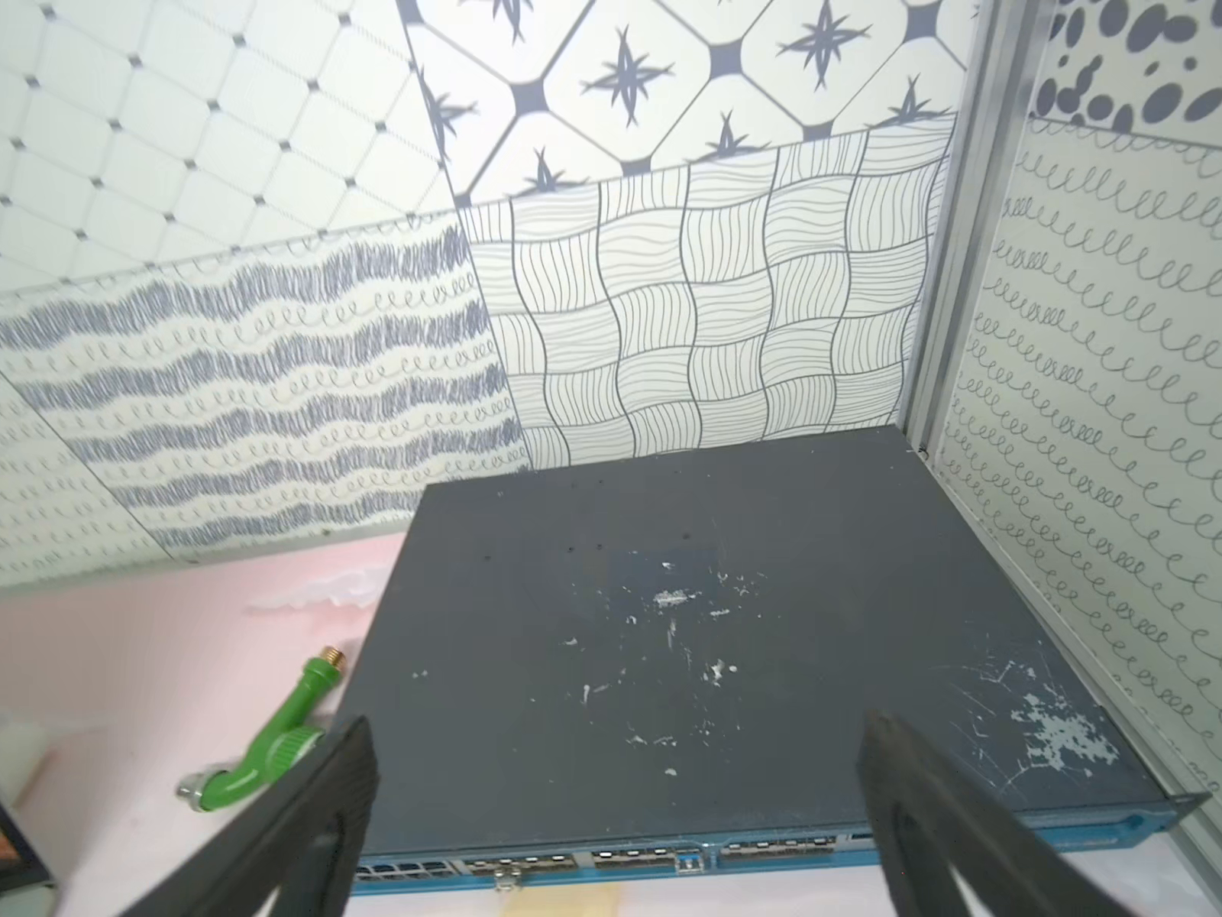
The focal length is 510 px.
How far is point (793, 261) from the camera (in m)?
0.443
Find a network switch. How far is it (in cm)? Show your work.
Position in the image: (678, 636)
Endpoints: (350, 680), (1049, 635)
Size in the image = √((1049 - 350)² + (680 - 635)²) = 700 px
Actual size ≈ 44.5 cm
Distance = focal length × actual size / size in the image = 510 × 44.5 / 700 = 32.4 cm
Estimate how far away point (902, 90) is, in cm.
38.1
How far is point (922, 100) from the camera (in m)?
0.386
